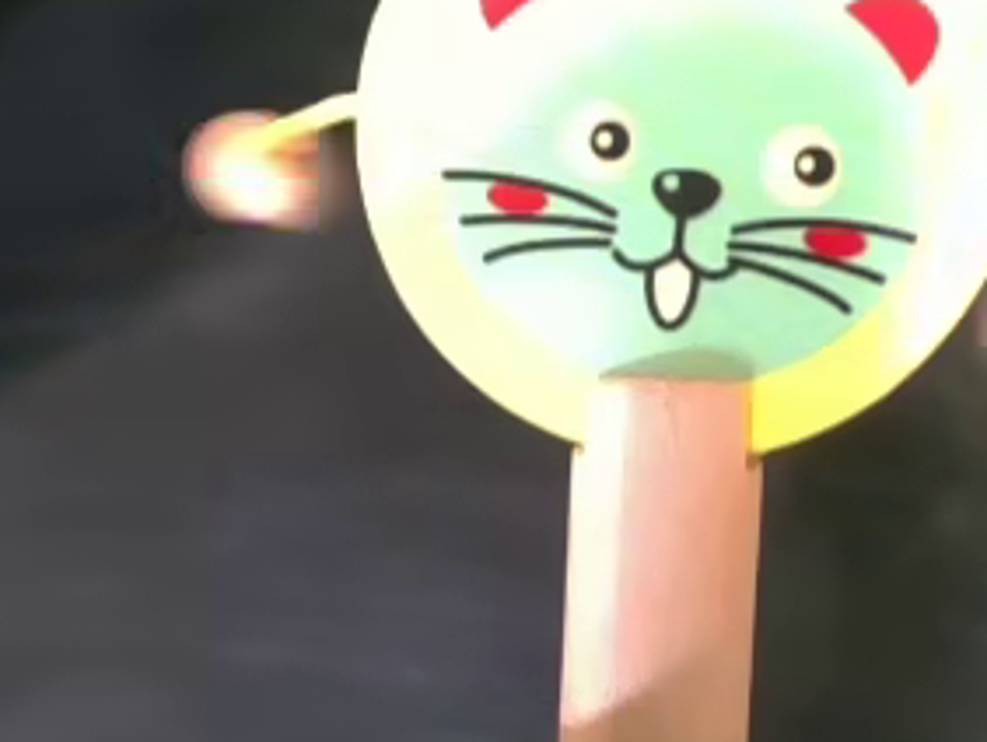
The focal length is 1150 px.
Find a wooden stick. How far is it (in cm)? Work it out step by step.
Location: (666, 484)
Edges: (560, 709), (745, 719)
Apparent span = √((745 − 560)² + (719 − 709)²) = 185 px
True span ≈ 1.4 cm
Depth = focal length × true span / apparent span = 1150 × 1.4 / 185 = 8.7 cm
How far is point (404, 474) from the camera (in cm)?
22.5
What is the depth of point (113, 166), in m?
0.25
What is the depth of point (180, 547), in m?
0.23
